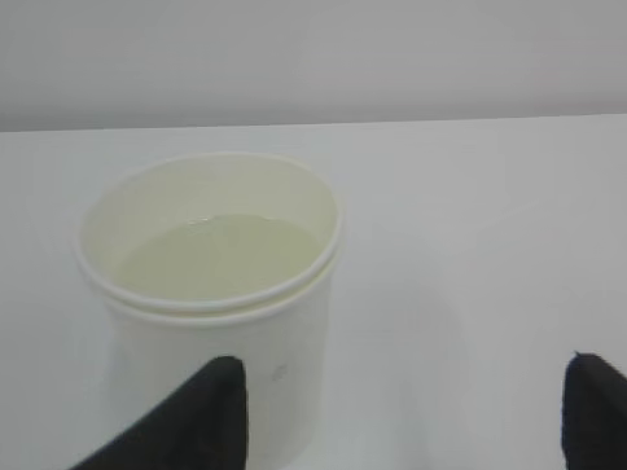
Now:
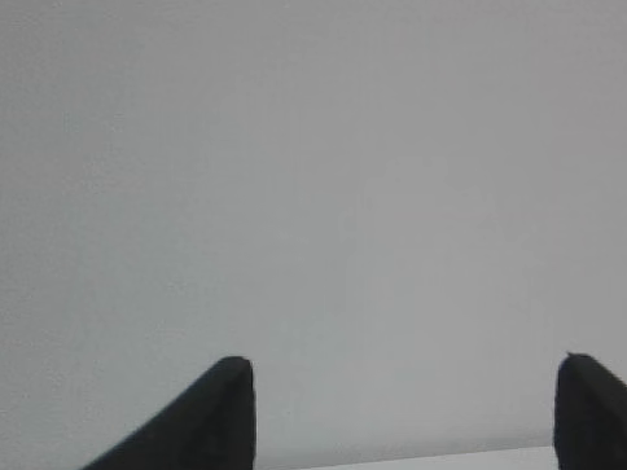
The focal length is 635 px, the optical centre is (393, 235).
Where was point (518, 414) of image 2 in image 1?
[577, 68]
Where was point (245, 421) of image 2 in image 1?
on the gripper
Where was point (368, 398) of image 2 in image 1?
[346, 22]
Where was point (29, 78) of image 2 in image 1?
out of view
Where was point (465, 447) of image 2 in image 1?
[491, 118]
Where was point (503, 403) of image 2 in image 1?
[556, 46]
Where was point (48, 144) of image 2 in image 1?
out of view
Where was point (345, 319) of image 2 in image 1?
out of view
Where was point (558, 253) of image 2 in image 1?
out of view
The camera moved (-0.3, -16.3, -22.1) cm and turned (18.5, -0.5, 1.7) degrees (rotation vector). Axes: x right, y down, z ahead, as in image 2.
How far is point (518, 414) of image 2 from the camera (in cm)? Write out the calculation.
Match in image 1: (577, 68)
Lens distortion: small
Corrected for the turn = (577, 68) rotated by (-18.5, 0.5, -1.7) degrees = (575, 271)
Disparity in y = 271 - 414 = -143 px
Pixels from centre = 271 - 235 = 36 px
Depth = (focal length × move down - pixels from centre × move ahead) / disparity = (635 × (-16.3) - 36 × (-22.1)) / (-143) = (-10350.5 - (-795.6)) / (-143) = -9554.9 / (-143) = 66.8 cm
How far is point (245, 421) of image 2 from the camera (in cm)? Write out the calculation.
Match in image 1: it moves with the camera, so can't triangulate
Depth ≈ 11.2 cm
